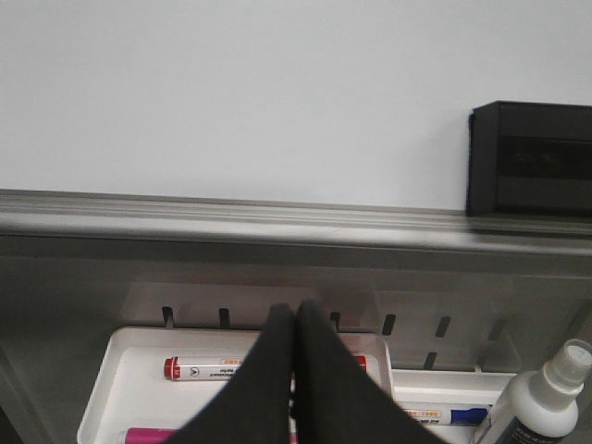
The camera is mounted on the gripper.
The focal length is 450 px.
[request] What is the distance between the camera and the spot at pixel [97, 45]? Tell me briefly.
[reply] Maybe 23.2 cm.
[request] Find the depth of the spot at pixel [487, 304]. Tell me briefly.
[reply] 32.8 cm, roughly.
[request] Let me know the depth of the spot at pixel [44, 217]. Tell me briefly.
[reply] About 23.3 cm from the camera.
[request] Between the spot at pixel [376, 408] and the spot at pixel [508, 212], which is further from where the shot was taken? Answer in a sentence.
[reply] The more distant is the spot at pixel [508, 212].
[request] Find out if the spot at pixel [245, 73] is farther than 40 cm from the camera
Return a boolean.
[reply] False
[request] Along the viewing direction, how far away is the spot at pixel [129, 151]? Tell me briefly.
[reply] Maybe 23.8 cm.
